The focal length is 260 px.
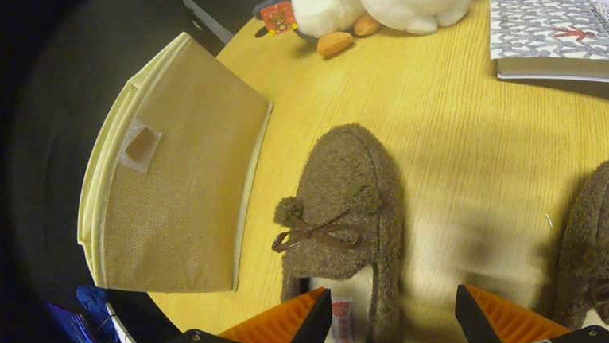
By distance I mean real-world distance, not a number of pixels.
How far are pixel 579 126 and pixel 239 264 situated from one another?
1.270 feet

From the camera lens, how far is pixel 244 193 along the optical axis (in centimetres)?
30.0

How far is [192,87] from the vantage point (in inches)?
9.11

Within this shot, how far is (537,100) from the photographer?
16.0cm

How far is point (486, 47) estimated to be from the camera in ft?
0.685

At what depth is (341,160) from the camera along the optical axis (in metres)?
0.191

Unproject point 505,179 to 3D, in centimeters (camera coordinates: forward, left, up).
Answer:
(15.8, -15.3, -0.5)

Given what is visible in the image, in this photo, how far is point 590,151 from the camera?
116 mm

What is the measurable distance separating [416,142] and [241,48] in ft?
1.628

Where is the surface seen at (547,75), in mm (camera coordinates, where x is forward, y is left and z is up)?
(142, -202, 110)

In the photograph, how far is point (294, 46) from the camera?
39.9 centimetres

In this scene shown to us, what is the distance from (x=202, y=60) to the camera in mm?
237

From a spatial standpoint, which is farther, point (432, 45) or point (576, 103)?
point (432, 45)

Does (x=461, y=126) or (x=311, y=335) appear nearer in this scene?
(x=311, y=335)

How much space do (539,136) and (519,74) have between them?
0.075 metres

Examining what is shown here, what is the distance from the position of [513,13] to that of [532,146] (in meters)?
0.191

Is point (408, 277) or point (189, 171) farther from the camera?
point (189, 171)
